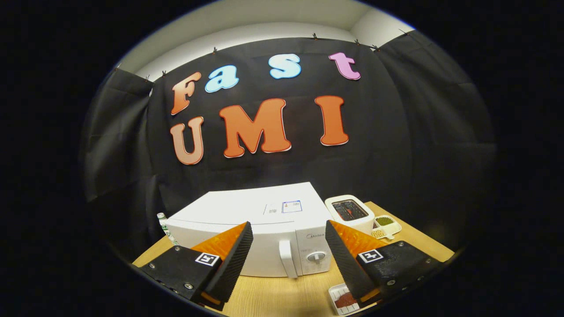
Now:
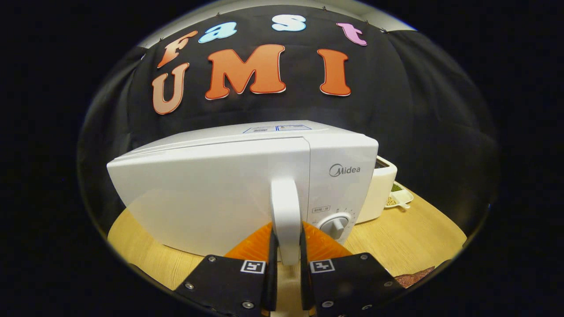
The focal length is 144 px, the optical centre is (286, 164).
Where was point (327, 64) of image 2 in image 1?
[325, 114]
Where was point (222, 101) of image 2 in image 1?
[239, 158]
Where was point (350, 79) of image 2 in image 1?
[347, 125]
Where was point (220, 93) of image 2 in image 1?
[236, 152]
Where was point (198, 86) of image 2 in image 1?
[215, 141]
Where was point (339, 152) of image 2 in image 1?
[309, 232]
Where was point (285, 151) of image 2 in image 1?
[283, 234]
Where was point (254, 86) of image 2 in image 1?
[265, 146]
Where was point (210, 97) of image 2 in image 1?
[229, 155]
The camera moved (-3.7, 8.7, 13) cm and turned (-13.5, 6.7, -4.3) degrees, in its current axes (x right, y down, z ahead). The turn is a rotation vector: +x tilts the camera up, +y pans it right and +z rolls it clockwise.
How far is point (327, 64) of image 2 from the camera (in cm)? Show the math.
Match in image 1: (325, 114)
Lens distortion: too large to triangulate
Estimated depth ≈ 46.0 cm
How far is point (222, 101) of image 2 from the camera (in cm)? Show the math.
Match in image 1: (239, 158)
Lens distortion: too large to triangulate
Estimated depth ≈ 50.5 cm
